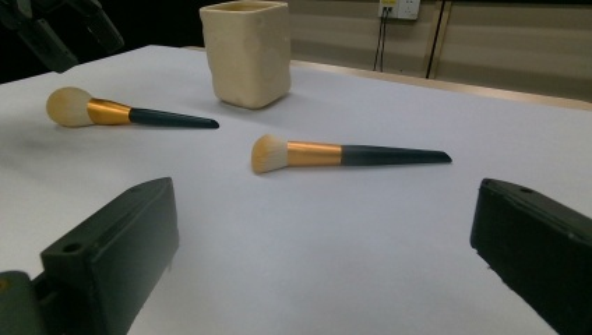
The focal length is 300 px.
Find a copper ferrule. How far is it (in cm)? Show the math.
Location: (309, 154)
Opposite edges: (288, 153), (341, 153)
Size in the image = 341 − 288 = 53 px
Actual size ≈ 4.5 cm
Distance from the camera = focal length × actual size / size in the image = 300 × 4.5 / 53 = 25.5 cm
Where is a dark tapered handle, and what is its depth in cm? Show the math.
Location: (358, 155)
Opposite edges: (342, 155), (447, 155)
Size in the image = 447 − 342 = 105 px
Actual size ≈ 9.2 cm
Distance from the camera = focal length × actual size / size in the image = 300 × 9.2 / 105 = 26.3 cm
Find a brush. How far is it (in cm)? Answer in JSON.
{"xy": [77, 109], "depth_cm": 33.0}
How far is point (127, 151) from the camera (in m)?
0.300
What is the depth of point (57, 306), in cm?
5.6
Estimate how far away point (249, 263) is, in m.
0.187
